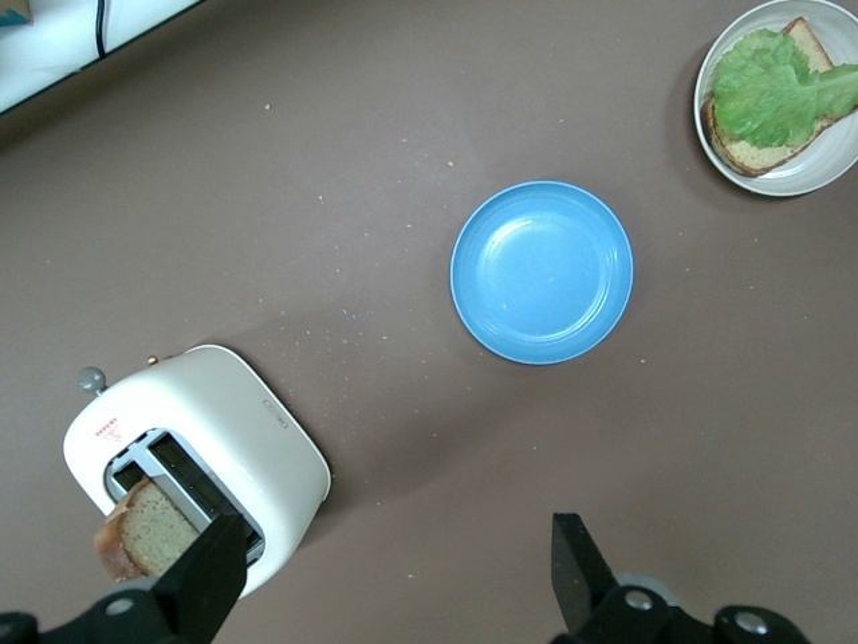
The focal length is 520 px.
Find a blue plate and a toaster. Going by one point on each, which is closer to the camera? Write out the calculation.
Blue plate: pixel (540, 267), depth ≈ 57.6 cm
Toaster: pixel (195, 423), depth ≈ 44.8 cm
Depths: 44.8 < 57.6
Answer: toaster
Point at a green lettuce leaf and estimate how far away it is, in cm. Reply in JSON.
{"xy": [770, 94], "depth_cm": 52.6}
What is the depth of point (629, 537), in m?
0.626
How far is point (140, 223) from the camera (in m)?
0.577
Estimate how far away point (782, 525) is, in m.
0.623
